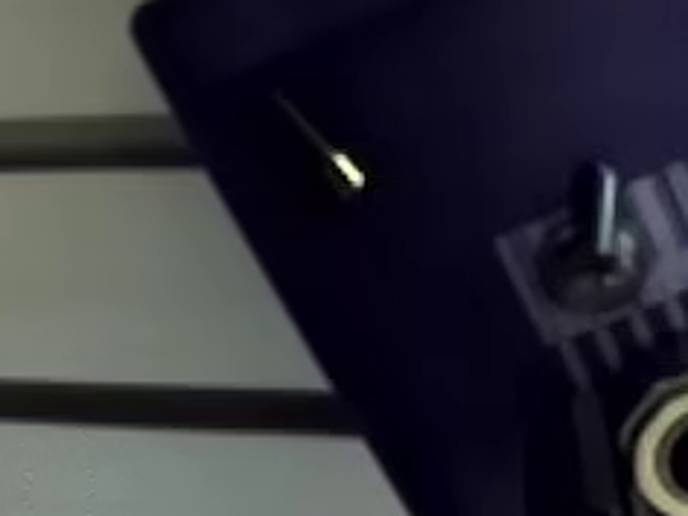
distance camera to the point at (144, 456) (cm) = 20.7
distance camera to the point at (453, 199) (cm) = 16.9
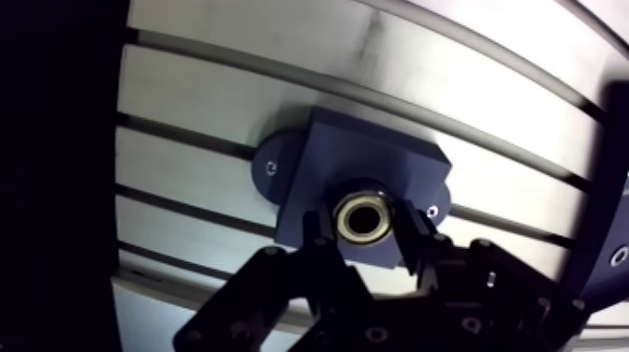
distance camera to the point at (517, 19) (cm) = 15.3
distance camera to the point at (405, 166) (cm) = 17.2
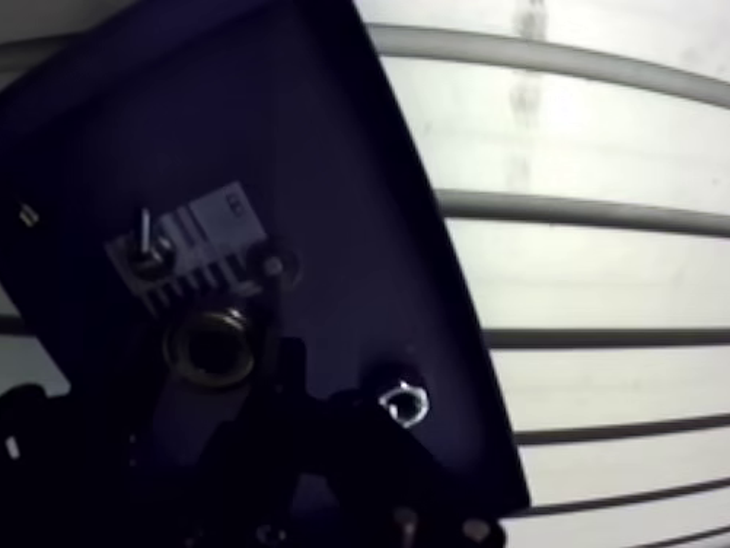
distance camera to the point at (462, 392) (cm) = 20.0
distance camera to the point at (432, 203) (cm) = 14.6
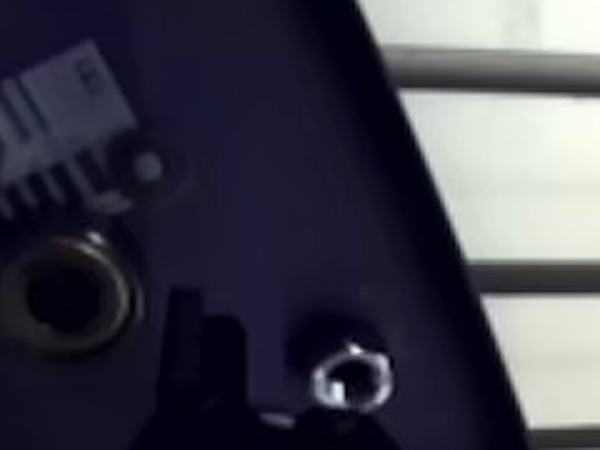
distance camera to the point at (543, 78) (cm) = 20.3
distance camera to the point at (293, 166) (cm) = 19.8
